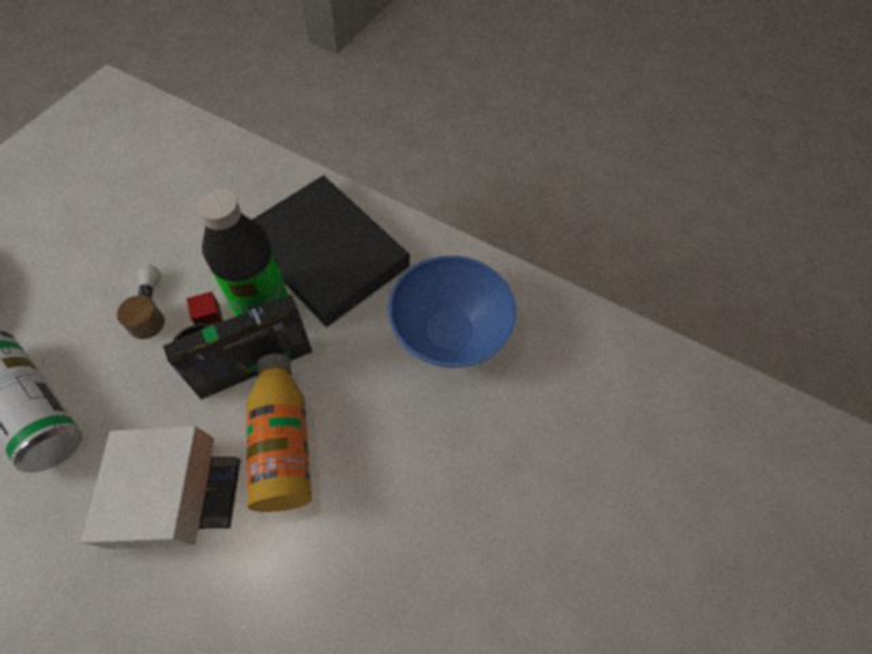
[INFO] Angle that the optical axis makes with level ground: 61°
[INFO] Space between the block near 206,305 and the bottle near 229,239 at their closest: 15 mm
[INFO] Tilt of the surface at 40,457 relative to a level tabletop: 90°
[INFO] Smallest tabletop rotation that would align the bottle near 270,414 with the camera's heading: 13°
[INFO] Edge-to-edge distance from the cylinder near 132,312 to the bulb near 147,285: 5 mm
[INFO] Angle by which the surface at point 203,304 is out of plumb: 90°
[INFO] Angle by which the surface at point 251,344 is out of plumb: 0°
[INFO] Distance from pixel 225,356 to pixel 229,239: 107 mm
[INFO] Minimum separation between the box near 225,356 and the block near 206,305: 53 mm
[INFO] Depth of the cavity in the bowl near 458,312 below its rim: 42 mm
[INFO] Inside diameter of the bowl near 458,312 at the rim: 115 mm
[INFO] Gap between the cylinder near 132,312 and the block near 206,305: 29 mm
